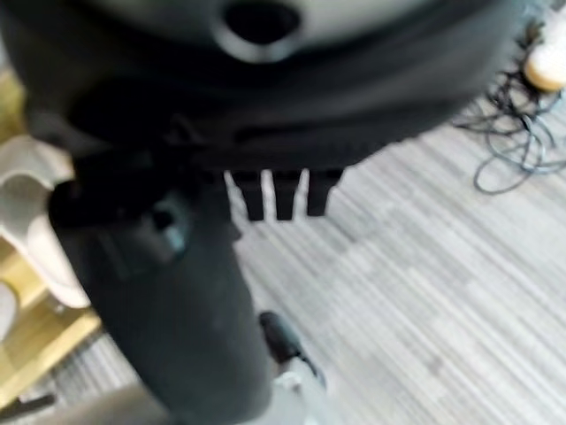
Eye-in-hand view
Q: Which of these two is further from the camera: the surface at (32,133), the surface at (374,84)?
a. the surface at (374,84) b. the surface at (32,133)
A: b
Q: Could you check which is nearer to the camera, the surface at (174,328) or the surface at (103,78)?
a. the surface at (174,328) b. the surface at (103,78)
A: b
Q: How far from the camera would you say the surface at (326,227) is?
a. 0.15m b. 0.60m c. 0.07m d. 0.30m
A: b
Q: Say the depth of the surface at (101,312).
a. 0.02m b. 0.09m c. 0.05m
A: b
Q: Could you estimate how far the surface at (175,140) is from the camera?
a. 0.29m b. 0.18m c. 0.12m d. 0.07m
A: d
